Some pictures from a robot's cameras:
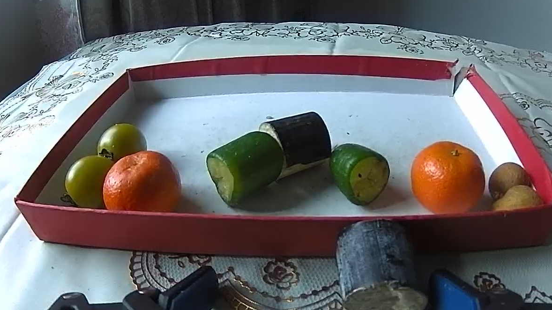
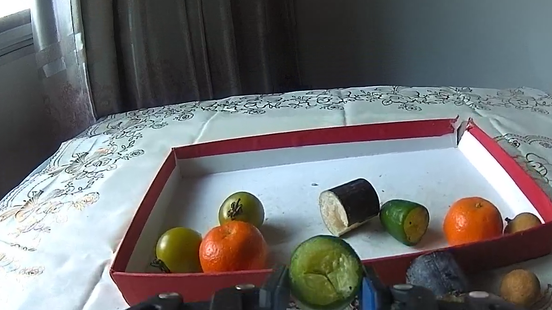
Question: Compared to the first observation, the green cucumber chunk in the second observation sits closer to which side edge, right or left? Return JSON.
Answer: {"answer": "right"}

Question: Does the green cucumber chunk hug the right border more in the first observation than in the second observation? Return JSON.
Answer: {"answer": "no"}

